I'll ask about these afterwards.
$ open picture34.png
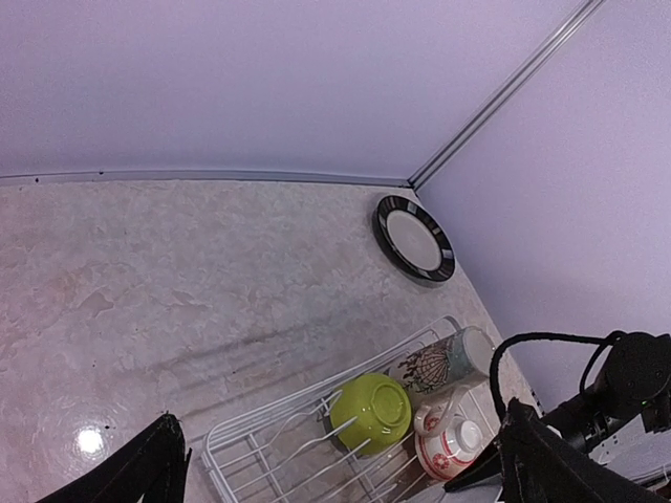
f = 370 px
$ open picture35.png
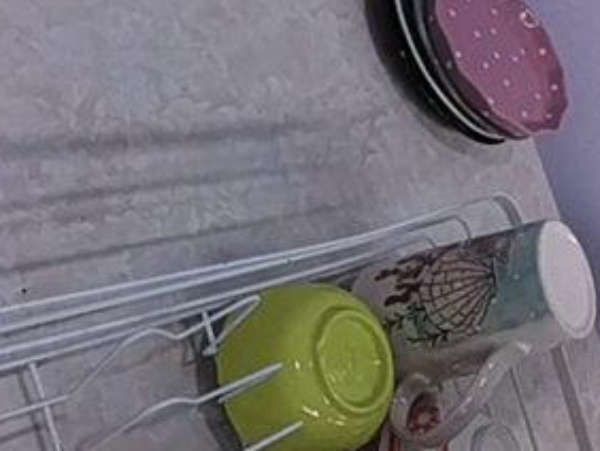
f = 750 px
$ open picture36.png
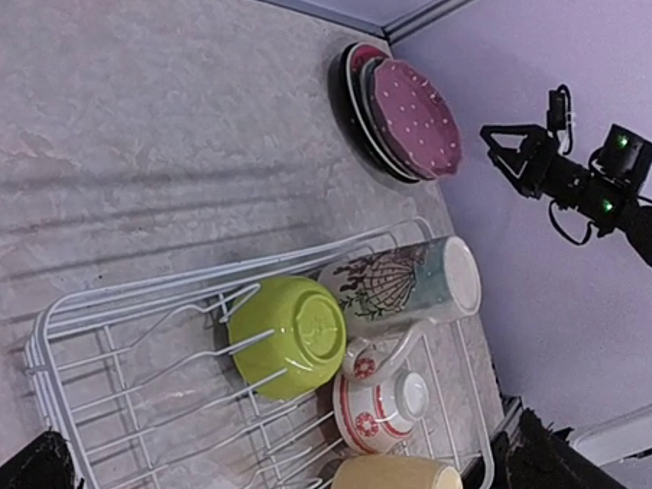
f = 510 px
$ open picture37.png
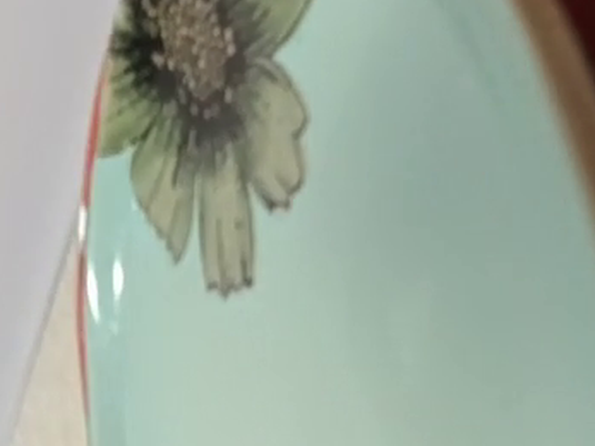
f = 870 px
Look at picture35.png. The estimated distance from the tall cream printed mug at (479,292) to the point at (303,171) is seventeen centimetres.
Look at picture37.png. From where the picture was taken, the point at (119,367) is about twenty-two centimetres away.
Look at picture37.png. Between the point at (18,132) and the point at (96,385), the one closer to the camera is the point at (96,385).
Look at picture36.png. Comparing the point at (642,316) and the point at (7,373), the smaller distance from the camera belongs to the point at (7,373).
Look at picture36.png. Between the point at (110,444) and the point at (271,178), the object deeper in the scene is the point at (271,178).
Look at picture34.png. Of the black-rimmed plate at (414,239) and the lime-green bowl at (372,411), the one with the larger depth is the black-rimmed plate.
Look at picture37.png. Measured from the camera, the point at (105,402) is twenty-three centimetres away.
